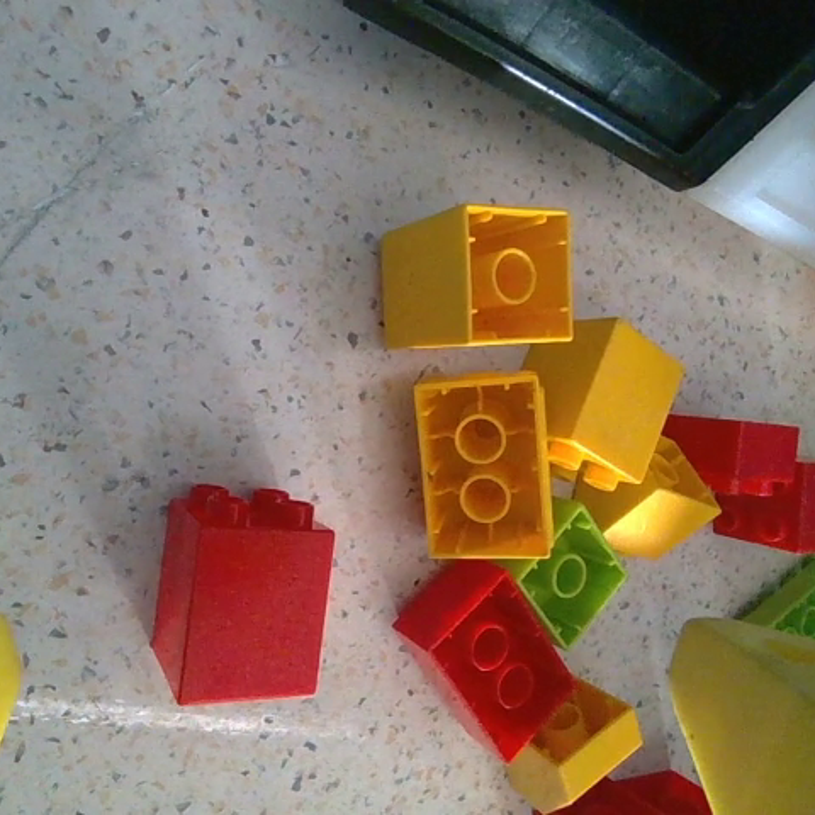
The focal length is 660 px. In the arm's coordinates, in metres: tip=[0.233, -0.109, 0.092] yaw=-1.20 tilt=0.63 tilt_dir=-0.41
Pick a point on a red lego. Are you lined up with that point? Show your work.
Red lego: pixel (248, 564)
Where the gripper would land if lowered vertically: (231, 559)
Offset right in the image ≈ 0.004 m
Offset up in the image ≈ -0.001 m
Image right, in the arm's axes = (cos(yaw), sin(yaw)) = (cos(-1.20), sin(-1.20)) = (0.362, -0.932)
Image up, in the arm's axes = (-sin(yaw), cos(yaw)) = (0.932, 0.362)
Move = offset right × image right + offset up × image up = 0.004 × (0.362, -0.932) + (-0.001) × (0.932, 0.362) = (0.001, -0.004) m
Target = tip + move = (0.233, -0.109) + (0.001, -0.004) = (0.234, -0.113) m
Length of the move = √(0.001² + (-0.004)²) = 0.004 m
Lined up (within 0.02 m)? 0.004 < 0.02, so yes
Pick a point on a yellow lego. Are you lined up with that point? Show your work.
Yellow lego: pixel (474, 275)
Where the gripper would land if lowered vertically: (231, 559)
Offset right in the image ≈ 0.058 m
Offset up in the image ≈ 0.063 m
Image right, in the arm's axes = (cos(yaw), sin(yaw)) = (cos(-1.20), sin(-1.20)) = (0.362, -0.932)
Image up, in the arm's axes = (-sin(yaw), cos(yaw)) = (0.932, 0.362)
Move = offset right × image right + offset up × image up = 0.058 × (0.362, -0.932) + 0.063 × (0.932, 0.362) = (0.080, -0.031) m
Target = tip + move = (0.233, -0.109) + (0.080, -0.031) = (0.313, -0.140) m
Length of the move = √(0.080² + (-0.031)²) = 0.086 m
Lined up (within 0.02 m)? 0.086 ≥ 0.02, so no
